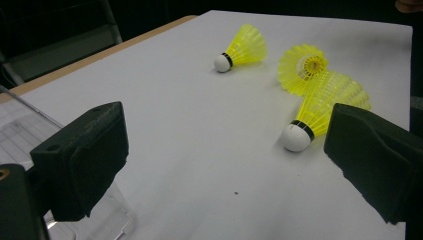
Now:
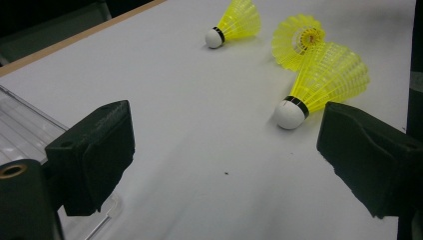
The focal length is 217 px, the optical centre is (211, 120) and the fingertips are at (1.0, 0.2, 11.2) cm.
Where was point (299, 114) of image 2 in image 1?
[305, 137]
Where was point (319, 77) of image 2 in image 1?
[324, 103]
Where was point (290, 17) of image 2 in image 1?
[295, 46]
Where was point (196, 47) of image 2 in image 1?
[204, 71]
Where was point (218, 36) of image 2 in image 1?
[227, 61]
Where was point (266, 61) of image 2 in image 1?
[272, 85]
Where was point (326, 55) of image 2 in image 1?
[330, 83]
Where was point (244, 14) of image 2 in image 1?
[252, 42]
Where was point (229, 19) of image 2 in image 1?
[237, 46]
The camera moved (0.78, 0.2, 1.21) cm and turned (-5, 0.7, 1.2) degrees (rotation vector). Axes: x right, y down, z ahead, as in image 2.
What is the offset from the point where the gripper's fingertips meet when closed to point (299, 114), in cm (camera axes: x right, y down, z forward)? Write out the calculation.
Match in image 1: (305, 137)
Lens distortion: small
Without the rotation = (305, 137) rotated by (5, -0.7, -1.2) degrees = (302, 116)
Parallax in x = 302 - 299 = 3 px, too small to triangulate
Depth by eye ~ 19.0 cm
Right of the camera = (x - centre x) * depth / focal length = (299 - 211) * 19.0 / 217 = 7.7 cm
Down from the camera = (y - centre y) * depth / focal length = (114 - 120) * 19.0 / 217 = -0.5 cm
From the fingertips = (right, down, depth) - fingertips = (7.7, -0.5, 19.0) - (1.0, 0.2, 11.2) = (6.7, -0.7, 7.8) cm
Is that point where the fingertips would close? no
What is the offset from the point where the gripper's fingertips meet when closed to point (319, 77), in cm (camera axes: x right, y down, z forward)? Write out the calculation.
Match in image 1: (324, 103)
Lens distortion: small
Without the rotation = (324, 103) rotated by (5, -0.7, -1.2) degrees = (321, 82)
Parallax in y = 82 - 77 = 5 px, too small to triangulate
Depth by eye ~ 19.3 cm
Right of the camera = (x - centre x) * depth / focal length = (319 - 211) * 19.3 / 217 = 9.6 cm
Down from the camera = (y - centre y) * depth / focal length = (77 - 120) * 19.3 / 217 = -3.8 cm
From the fingertips = (right, down, depth) - fingertips = (9.6, -3.8, 19.3) - (1.0, 0.2, 11.2) = (8.6, -4.0, 8.1) cm
Is that point where the fingertips would close? no
